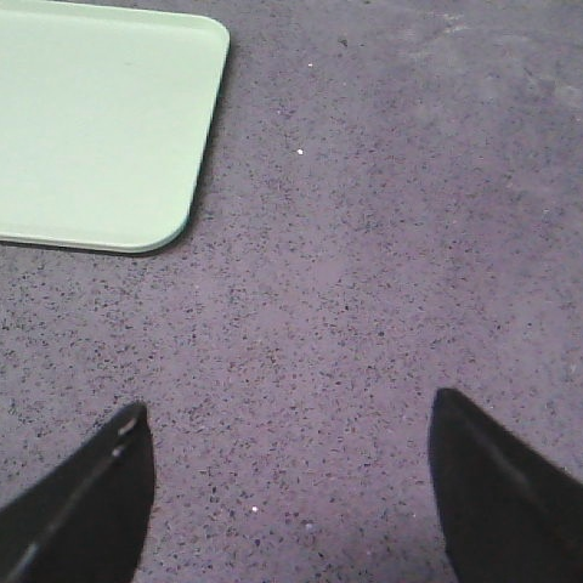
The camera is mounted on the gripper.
which direction should the robot hand go, and how much, to face the light-green tray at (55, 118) straight on
(in centimetres) A rough figure will do.
=> 18 centimeters to the left, then 2 centimeters up
remaining fingertip advance to the light-green tray? (in centimetres) A rough figure will do.
=> ~37 centimeters
